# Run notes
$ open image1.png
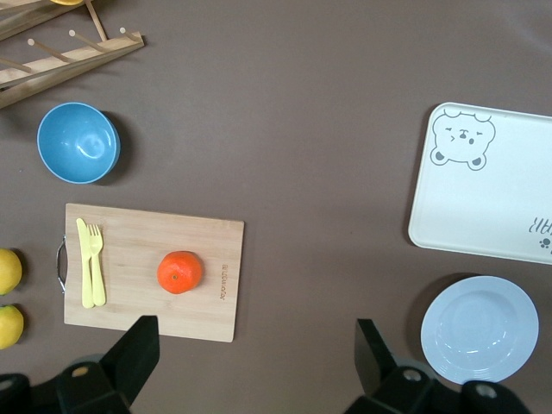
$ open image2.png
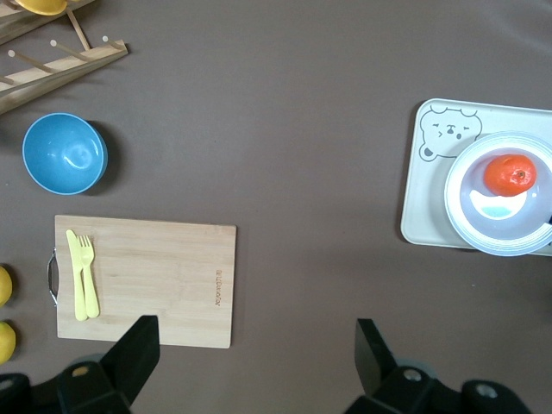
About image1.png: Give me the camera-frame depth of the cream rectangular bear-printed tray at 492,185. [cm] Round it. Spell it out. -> Sixty-one centimetres
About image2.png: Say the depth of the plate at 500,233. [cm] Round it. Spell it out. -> Sixty-two centimetres
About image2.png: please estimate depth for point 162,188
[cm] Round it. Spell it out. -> Sixty-one centimetres
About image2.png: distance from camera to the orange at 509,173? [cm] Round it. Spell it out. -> Fifty-six centimetres
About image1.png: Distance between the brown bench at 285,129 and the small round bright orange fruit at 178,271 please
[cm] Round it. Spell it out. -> Thirty-one centimetres
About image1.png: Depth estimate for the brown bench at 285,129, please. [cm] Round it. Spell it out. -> Sixty centimetres
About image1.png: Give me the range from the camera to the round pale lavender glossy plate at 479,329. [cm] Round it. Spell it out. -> Sixty-five centimetres
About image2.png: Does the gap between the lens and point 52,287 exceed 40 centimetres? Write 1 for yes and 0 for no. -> 1
